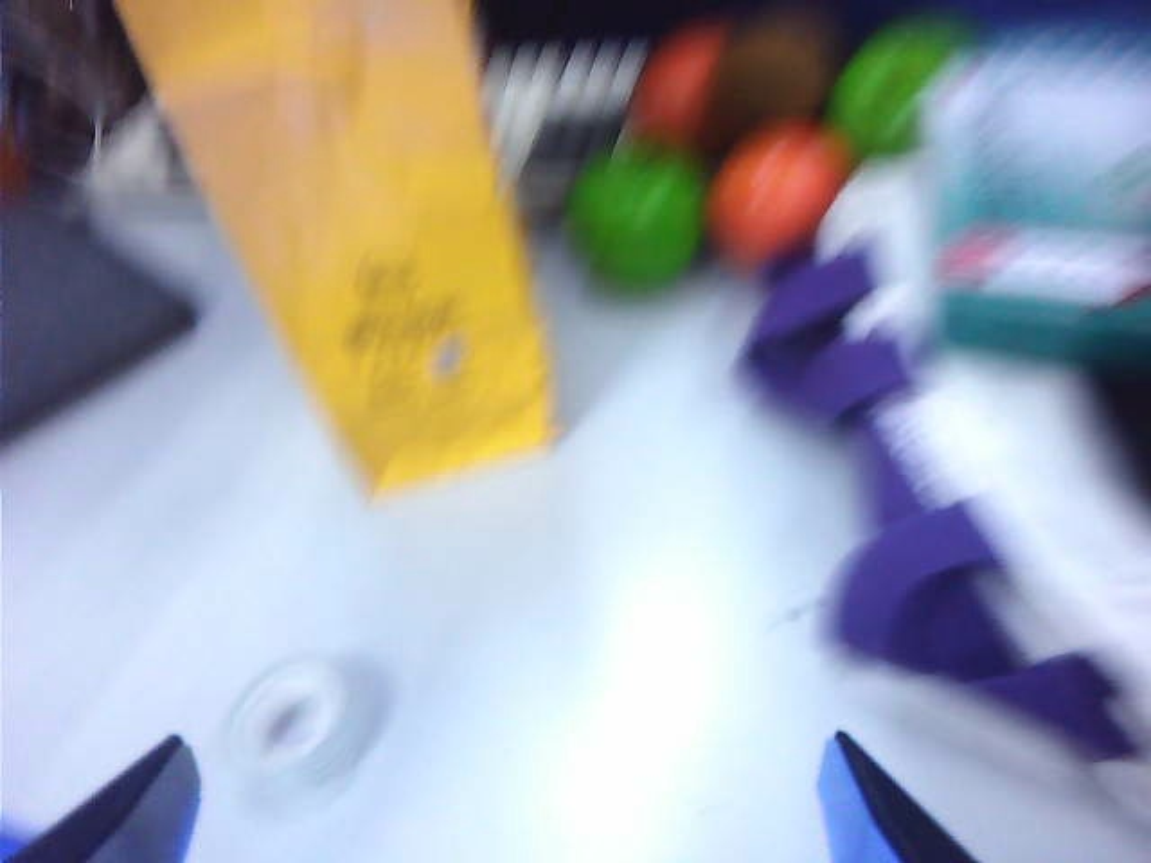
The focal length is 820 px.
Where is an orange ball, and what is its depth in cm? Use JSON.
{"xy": [774, 189], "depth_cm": 43.1}
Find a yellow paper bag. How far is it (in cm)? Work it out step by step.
Location: (326, 117)
Edges: (236, 248), (494, 177)
Span in the image = sqrt((494 - 236)^2 + (248 - 177)^2) = 268 px
Physical span ≈ 9.3 cm
Distance from the camera = focal length * physical span / span in the image = 820 * 9.3 / 268 = 28.5 cm
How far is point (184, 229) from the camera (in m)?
0.625
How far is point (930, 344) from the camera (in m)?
0.324
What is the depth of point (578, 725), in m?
0.298
